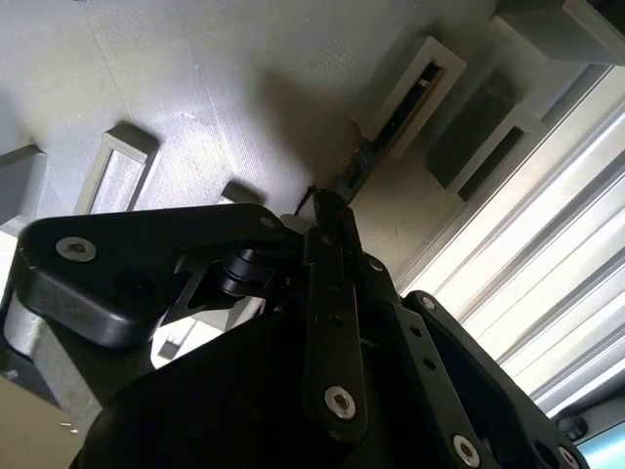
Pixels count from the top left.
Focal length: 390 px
Judging by eye, the point at [524, 145] is 13 centimetres from the camera.
The actual distance between the point at [477, 170] and the point at [509, 32] is close to 5 centimetres.
The range from the camera to the point at [374, 298] is 10 centimetres.
In this image, the depth of the point at [205, 43] is roughly 13 centimetres.
